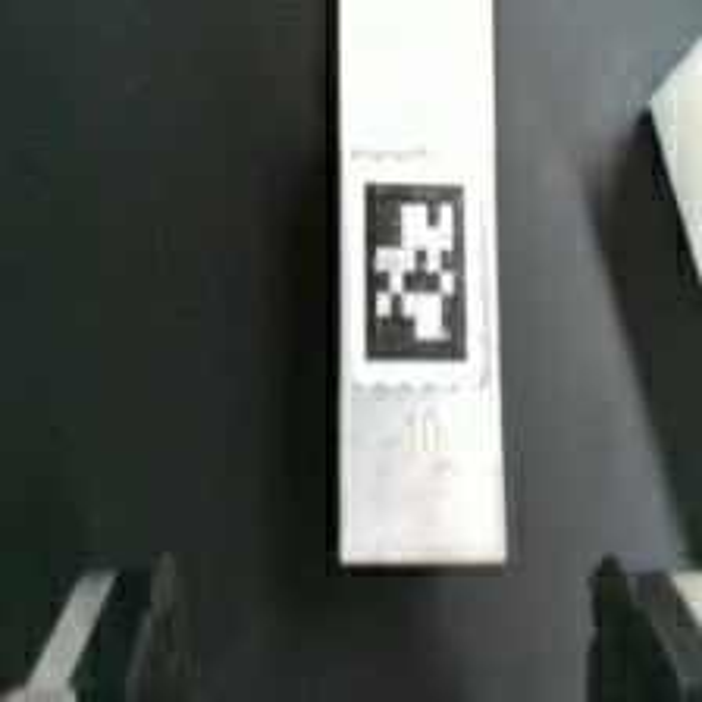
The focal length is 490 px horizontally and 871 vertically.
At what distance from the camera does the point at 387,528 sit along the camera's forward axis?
0.291ft

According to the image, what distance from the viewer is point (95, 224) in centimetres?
12.2

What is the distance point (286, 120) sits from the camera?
0.124m

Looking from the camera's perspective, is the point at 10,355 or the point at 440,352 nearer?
the point at 440,352

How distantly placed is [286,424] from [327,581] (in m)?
0.023

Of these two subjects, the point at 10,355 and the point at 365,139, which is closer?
the point at 365,139

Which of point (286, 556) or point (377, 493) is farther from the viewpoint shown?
point (286, 556)

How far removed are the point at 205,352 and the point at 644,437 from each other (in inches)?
4.22

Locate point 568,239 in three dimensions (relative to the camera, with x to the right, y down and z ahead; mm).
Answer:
(53, -15, 123)

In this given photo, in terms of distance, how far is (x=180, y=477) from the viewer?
0.118 meters

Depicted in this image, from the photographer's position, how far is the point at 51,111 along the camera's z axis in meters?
0.123

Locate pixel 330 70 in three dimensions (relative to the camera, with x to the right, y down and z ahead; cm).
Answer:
(-0.6, -3.9, 12.5)

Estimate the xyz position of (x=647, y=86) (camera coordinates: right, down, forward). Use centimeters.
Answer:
(7.4, -3.7, 12.6)

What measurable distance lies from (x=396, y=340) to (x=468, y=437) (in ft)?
0.054

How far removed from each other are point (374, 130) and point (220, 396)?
54mm

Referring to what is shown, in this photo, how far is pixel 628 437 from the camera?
12.1 cm

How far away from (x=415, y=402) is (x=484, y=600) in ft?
0.142

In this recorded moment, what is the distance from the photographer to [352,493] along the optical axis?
0.089m

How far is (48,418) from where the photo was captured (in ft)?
0.387

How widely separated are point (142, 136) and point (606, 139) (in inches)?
4.56

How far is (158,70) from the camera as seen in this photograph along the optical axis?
12.4 cm
